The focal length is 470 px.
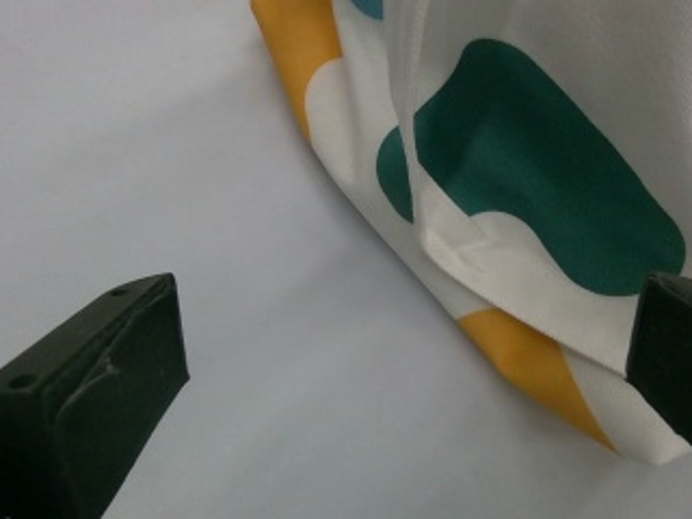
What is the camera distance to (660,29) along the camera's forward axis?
0.11 meters

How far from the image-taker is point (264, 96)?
26.1 cm

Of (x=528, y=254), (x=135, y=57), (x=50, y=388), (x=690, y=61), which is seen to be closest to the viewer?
(x=50, y=388)

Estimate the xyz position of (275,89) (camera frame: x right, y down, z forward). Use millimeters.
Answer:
(-39, -95, 264)

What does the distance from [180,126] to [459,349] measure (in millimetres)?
181

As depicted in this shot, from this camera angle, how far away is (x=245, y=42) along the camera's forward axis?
0.28 metres

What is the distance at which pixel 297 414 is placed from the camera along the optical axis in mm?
201

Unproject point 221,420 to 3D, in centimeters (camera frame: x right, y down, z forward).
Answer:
(-5.1, 6.7, 19.6)

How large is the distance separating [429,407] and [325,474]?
53 mm

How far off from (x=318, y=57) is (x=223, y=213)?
0.294ft

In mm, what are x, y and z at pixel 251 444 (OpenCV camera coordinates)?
(-39, 76, 194)

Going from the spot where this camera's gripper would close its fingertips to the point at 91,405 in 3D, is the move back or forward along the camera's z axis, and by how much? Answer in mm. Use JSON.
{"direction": "back", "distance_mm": 47}

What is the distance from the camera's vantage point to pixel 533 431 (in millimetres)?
211

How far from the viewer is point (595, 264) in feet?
0.56

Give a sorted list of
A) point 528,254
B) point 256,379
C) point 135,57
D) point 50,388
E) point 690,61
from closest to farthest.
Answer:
1. point 50,388
2. point 690,61
3. point 528,254
4. point 256,379
5. point 135,57

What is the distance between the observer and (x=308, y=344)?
212mm

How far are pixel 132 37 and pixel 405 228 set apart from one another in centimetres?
19.4

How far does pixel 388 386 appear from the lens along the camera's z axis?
21.0 cm

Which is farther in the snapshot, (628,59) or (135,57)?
(135,57)

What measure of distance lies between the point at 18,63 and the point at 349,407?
9.67 inches

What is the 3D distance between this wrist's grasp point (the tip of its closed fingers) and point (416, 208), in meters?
0.07

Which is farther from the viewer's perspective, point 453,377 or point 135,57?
point 135,57

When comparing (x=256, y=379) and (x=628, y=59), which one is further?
(x=256, y=379)

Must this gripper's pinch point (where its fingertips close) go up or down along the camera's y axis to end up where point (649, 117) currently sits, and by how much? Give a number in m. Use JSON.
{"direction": "up", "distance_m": 0.047}

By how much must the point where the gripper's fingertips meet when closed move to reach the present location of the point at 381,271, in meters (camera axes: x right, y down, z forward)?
(0.005, -0.002, 0.116)

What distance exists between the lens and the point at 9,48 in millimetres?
253

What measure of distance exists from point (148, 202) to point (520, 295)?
175 mm
